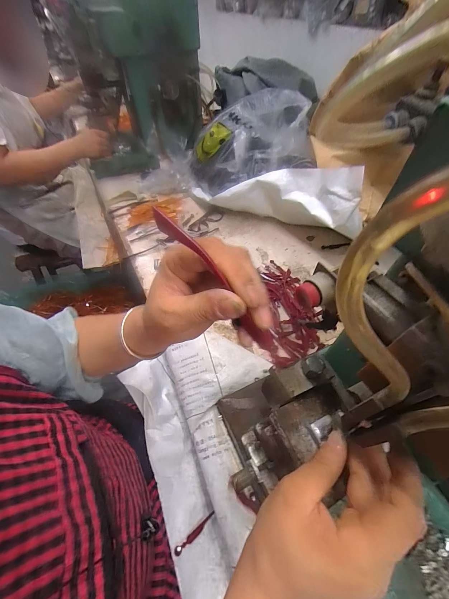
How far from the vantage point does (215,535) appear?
0.402 metres

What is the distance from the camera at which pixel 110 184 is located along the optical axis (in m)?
0.812

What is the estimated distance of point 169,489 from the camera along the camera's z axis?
383 mm

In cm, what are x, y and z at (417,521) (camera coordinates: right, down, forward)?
(11.0, 12.6, 13.8)

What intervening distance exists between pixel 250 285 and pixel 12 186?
1.046 metres

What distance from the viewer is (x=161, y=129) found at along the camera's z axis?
811 millimetres

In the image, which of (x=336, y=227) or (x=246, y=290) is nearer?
(x=246, y=290)

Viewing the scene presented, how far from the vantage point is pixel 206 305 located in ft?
0.494

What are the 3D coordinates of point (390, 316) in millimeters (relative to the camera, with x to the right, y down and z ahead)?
(98, 10, 145)

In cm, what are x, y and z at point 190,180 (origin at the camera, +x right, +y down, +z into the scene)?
(-10.7, -37.1, 76.3)

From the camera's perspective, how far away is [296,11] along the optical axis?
0.791 metres

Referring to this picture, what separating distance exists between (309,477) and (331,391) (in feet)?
0.309

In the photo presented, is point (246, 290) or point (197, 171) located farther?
point (197, 171)

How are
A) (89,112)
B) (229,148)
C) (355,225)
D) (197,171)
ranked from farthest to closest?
(89,112) → (197,171) → (229,148) → (355,225)

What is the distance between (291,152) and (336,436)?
2.158 ft

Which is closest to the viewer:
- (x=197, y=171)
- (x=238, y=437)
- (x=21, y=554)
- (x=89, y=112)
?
(x=21, y=554)

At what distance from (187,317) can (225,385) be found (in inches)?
11.33

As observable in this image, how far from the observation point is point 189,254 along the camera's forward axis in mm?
155

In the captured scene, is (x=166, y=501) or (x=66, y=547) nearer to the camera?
(x=66, y=547)

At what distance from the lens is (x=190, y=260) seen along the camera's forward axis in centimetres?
15.8

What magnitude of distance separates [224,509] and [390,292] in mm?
350

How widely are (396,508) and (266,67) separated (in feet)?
3.213

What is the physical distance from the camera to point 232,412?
36.8cm
